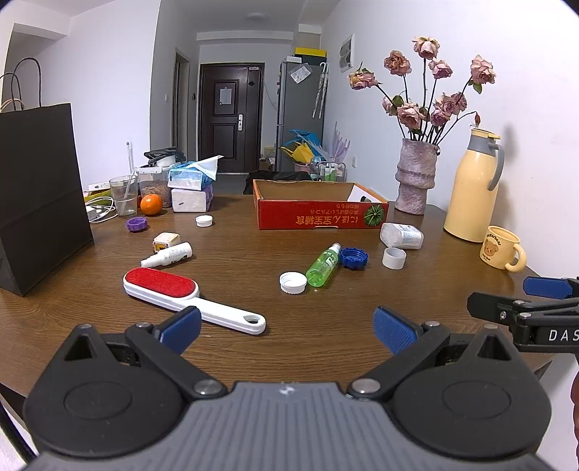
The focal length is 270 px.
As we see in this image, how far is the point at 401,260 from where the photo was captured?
1.534 feet

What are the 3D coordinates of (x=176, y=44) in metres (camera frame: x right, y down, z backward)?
(-1.476, -2.601, -2.656)

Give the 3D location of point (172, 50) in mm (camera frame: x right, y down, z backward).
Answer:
(-1472, -2431, -2584)

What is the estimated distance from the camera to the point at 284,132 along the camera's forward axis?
3.02 m

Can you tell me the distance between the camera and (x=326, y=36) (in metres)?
2.66

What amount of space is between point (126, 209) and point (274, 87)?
443.1cm

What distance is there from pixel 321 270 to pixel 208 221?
320 millimetres

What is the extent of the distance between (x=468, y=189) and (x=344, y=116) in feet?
6.41

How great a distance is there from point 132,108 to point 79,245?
2569 millimetres

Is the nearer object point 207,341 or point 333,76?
point 207,341

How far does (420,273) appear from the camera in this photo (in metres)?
0.46

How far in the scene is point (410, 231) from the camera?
0.54 m

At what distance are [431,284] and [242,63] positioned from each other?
4838 millimetres

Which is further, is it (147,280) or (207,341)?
(147,280)

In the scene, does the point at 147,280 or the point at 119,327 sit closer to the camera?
the point at 119,327

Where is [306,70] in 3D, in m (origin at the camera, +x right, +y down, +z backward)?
(0.210, -1.994, -2.717)

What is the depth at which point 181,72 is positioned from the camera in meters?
3.36

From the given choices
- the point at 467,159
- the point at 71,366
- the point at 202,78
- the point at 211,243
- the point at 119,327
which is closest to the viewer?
the point at 71,366

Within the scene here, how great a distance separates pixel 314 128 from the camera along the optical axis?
3.05 metres

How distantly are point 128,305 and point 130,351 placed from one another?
1.009 ft

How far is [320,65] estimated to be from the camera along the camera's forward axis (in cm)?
271.0

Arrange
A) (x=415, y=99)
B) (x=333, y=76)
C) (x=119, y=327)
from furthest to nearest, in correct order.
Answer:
(x=333, y=76)
(x=415, y=99)
(x=119, y=327)

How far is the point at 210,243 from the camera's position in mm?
532
